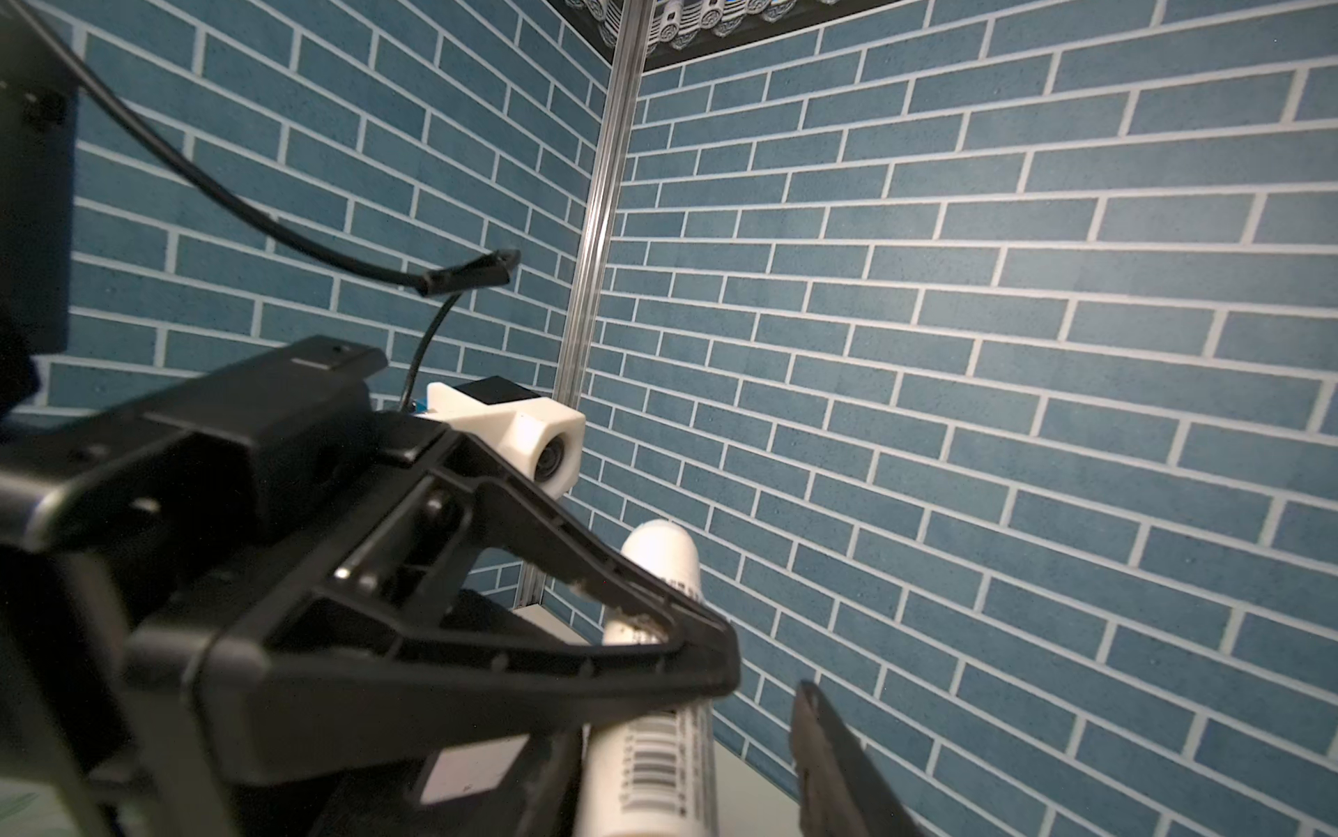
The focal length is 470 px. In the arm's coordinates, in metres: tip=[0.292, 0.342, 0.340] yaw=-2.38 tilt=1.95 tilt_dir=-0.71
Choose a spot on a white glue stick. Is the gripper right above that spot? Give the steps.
White glue stick: at (648, 780)
Where the gripper would land: (675, 708)
Error right in the picture: about -0.005 m
Error up in the picture: about -0.015 m
Picture right, in the arm's axes = (cos(yaw), sin(yaw)) = (cos(-2.38), sin(-2.38)) = (-0.724, -0.690)
Picture up, in the arm's axes = (-sin(yaw), cos(yaw)) = (0.690, -0.724)
Move = error right * picture right + error up * picture up = -0.005 * (-0.724, -0.690) + (-0.015) * (0.690, -0.724) = (-0.007, 0.014) m
Goal = tip + move = (0.292, 0.342) + (-0.007, 0.014) = (0.285, 0.356) m
Distance to move = sqrt((-0.007)^2 + 0.014^2) = 0.016 m
Lined up (within 0.02 m)? 0.016 < 0.02, so yes
